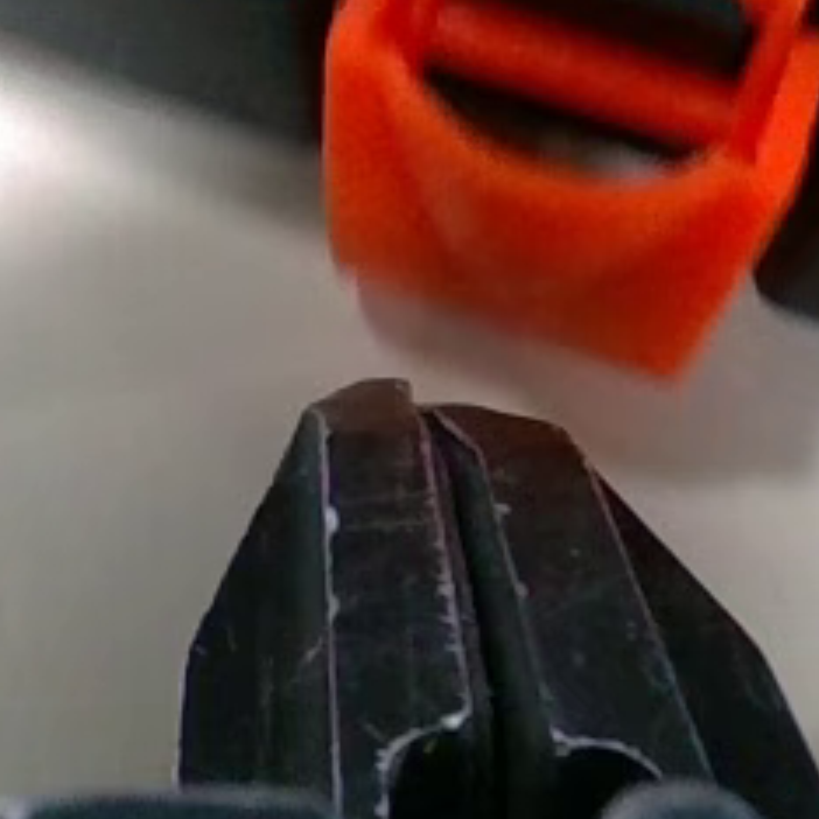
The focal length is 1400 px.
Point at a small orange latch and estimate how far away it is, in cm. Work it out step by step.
Pixel: (600, 264)
Edges: (332, 27), (800, 173)
Span in pixels = sqrt((800 - 332)^2 + (173 - 27)^2) = 490 px
Actual span ≈ 2.7 cm
Distance = focal length * actual span / span in pixels = 1400 * 2.7 / 490 = 7.7 cm
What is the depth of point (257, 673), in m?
0.07
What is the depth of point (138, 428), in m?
0.11
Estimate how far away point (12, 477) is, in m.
0.11
